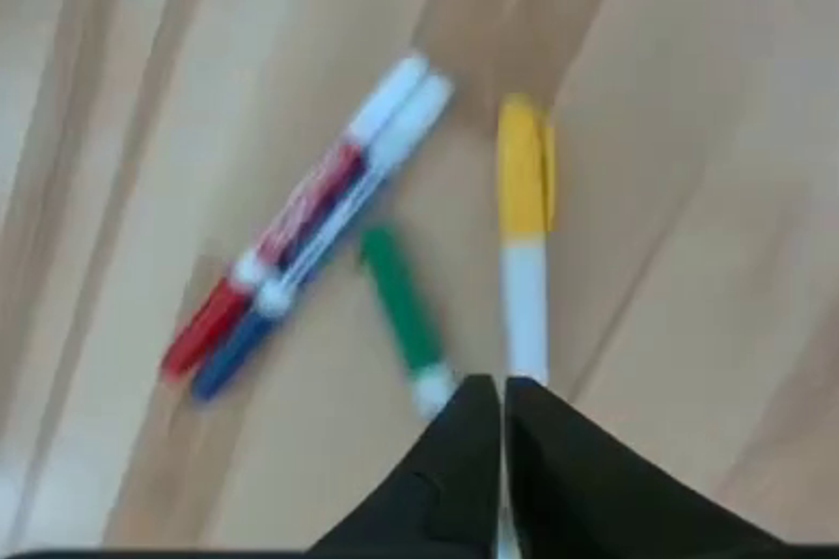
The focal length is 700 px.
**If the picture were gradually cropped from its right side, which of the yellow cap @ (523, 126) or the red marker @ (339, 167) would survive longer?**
The red marker.

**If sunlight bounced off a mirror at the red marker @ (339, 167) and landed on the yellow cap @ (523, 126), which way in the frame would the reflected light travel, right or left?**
Right.

